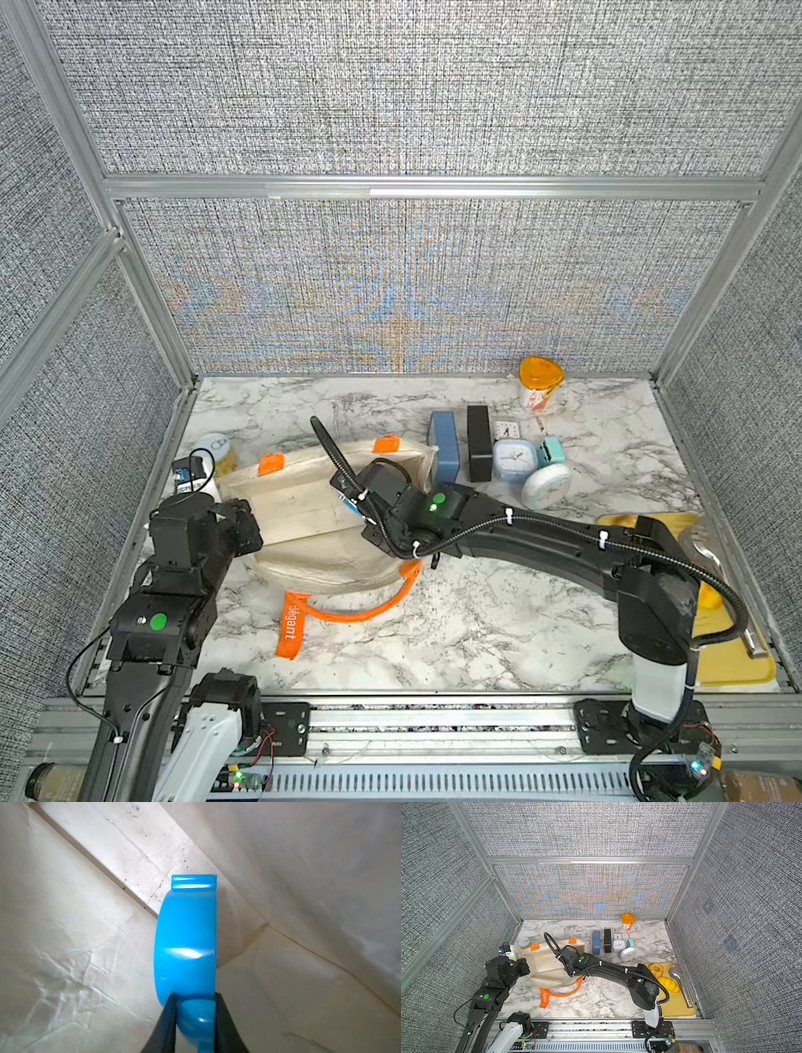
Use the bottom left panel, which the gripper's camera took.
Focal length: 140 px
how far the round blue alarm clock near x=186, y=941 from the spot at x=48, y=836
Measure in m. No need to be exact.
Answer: It's about 0.13 m.
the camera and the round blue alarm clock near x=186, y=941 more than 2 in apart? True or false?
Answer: True.
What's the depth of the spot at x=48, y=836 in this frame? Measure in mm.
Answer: Roughly 109 mm.
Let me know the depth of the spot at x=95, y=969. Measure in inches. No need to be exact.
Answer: The depth is 4 in.
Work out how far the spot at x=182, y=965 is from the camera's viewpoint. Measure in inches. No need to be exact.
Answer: I'd say 3 in.
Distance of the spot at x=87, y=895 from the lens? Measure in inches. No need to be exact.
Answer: About 4 in.
